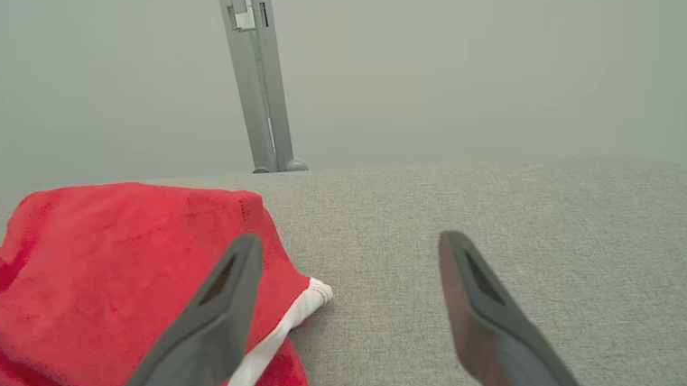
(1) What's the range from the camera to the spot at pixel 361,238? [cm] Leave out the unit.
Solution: 33.5
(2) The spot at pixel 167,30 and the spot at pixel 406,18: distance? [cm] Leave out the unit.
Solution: 36.9
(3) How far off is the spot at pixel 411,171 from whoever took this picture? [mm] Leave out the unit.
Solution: 449
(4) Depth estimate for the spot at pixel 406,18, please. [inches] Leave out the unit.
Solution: 26.9
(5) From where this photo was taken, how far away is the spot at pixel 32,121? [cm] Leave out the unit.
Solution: 76.8
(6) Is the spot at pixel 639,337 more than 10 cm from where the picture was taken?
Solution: yes
